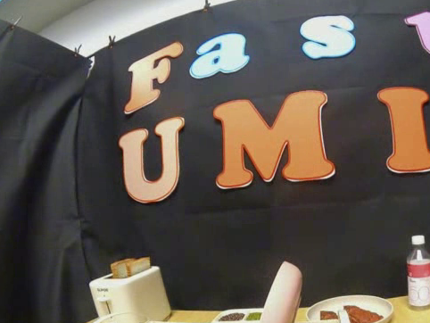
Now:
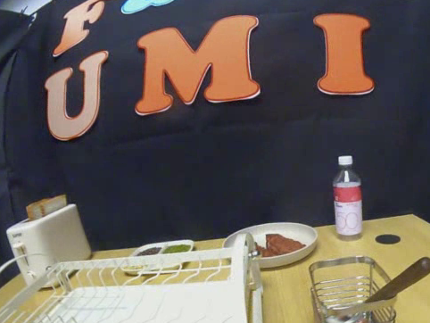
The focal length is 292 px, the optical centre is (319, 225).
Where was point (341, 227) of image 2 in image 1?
[413, 299]
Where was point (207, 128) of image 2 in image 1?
[284, 204]
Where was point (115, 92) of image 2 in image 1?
[194, 161]
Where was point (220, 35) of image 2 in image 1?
[293, 111]
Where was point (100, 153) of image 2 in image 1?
[180, 220]
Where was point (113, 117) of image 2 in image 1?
[193, 187]
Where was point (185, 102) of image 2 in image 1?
[264, 179]
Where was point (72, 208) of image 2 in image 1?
[156, 270]
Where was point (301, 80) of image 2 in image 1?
[371, 159]
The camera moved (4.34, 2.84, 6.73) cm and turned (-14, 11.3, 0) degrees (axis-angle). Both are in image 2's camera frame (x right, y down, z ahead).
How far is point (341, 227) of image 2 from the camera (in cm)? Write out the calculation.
Same point in image 1: (413, 299)
Lens distortion: too large to triangulate
Depth by eye ≈ 63.4 cm
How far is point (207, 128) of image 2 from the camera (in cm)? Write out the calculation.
Same point in image 1: (284, 204)
Lens distortion: too large to triangulate
Depth by eye ≈ 68.0 cm
